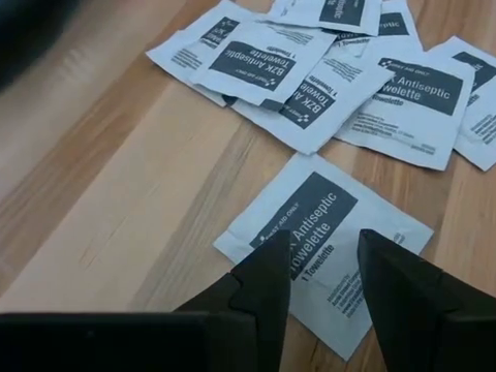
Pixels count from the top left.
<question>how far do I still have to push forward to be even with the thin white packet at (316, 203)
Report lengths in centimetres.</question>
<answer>1.1</answer>
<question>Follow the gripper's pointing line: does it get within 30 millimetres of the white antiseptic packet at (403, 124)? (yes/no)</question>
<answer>no</answer>
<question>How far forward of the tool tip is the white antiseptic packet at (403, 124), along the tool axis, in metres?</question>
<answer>0.032</answer>
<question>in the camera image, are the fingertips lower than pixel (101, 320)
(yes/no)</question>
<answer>no</answer>
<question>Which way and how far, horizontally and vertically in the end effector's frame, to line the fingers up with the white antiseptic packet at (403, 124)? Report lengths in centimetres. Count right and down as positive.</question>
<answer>3.0, -3.5</answer>
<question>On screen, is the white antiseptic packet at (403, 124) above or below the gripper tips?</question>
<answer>above</answer>
